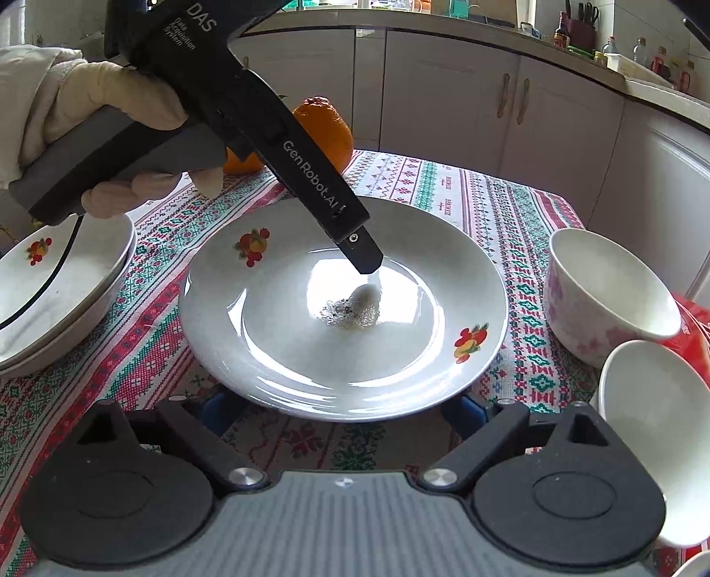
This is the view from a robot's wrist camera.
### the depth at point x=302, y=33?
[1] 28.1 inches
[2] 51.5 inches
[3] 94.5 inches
1

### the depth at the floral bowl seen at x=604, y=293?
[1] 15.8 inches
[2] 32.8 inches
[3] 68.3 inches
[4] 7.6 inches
4

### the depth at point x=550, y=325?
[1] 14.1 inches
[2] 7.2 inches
2

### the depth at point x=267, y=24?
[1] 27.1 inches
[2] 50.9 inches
1

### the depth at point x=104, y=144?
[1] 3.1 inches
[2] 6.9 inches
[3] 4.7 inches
3

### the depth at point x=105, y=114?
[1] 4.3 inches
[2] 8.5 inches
1

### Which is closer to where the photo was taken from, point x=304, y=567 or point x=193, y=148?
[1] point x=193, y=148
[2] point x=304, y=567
2

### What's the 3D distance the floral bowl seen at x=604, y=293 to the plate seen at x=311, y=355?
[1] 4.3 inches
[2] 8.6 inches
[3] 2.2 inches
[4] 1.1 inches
2

